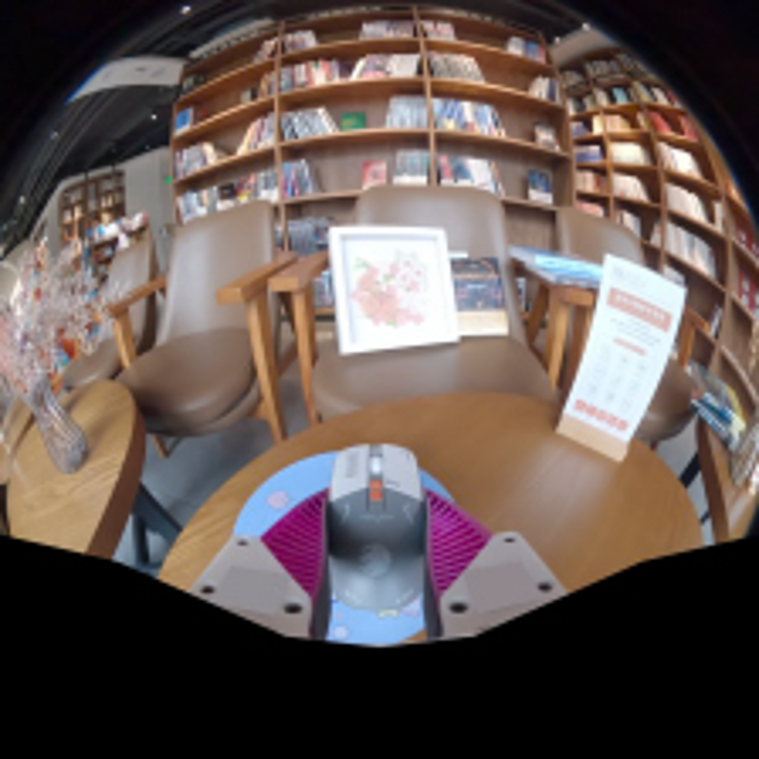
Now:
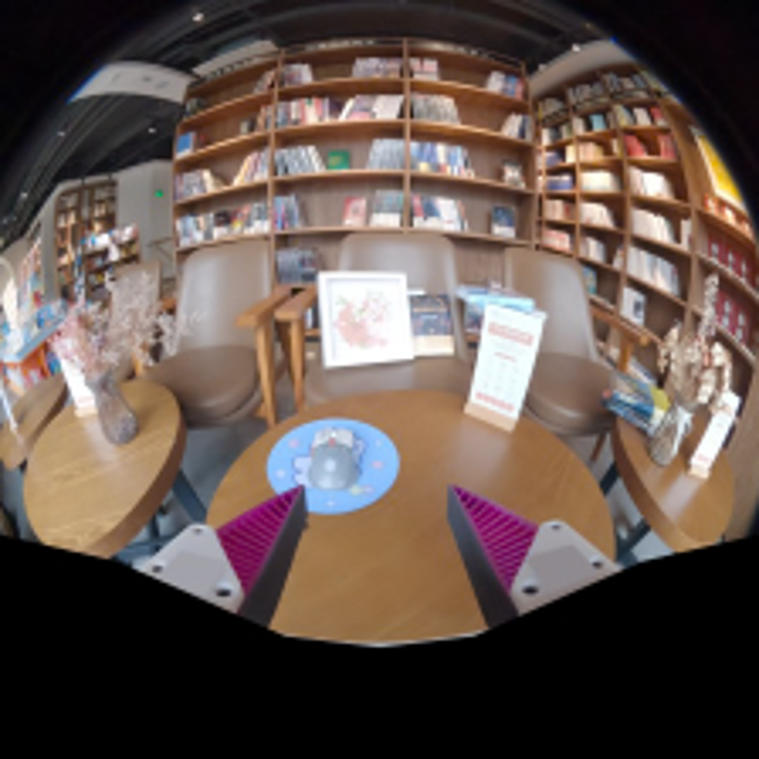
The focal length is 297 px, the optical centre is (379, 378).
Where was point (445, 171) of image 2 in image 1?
[474, 129]
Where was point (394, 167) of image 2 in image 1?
[416, 126]
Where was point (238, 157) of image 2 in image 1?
[242, 127]
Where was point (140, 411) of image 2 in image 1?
[93, 427]
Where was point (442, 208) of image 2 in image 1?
[473, 169]
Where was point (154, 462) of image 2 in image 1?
[96, 508]
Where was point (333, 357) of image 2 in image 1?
[352, 338]
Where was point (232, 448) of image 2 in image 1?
[236, 450]
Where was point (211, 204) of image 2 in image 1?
[215, 178]
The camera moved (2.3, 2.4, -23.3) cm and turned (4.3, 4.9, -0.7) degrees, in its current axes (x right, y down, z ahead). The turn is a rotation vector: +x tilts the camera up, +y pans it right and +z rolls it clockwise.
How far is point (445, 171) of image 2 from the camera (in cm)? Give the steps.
Same point in image 1: (474, 129)
Lens distortion: too large to triangulate
Depth by eye ≈ 148.4 cm
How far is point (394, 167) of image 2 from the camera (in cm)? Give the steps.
Same point in image 1: (416, 126)
Lens distortion: too large to triangulate
Depth by eye ≈ 149.7 cm
